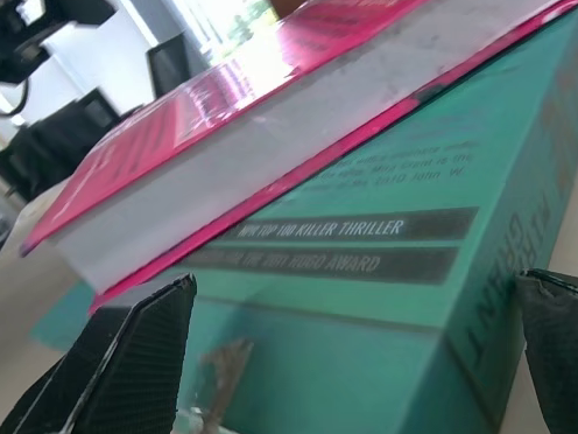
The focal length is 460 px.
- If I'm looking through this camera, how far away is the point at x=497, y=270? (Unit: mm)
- 93 millimetres.
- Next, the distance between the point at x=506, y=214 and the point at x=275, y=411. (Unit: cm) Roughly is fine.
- 6 centimetres.
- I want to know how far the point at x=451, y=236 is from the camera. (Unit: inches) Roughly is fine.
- 4 inches.
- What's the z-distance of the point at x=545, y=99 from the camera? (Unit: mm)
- 124 millimetres.
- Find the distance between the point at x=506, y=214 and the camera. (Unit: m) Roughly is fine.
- 0.10 metres.
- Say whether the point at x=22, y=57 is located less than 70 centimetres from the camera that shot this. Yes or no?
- Yes.
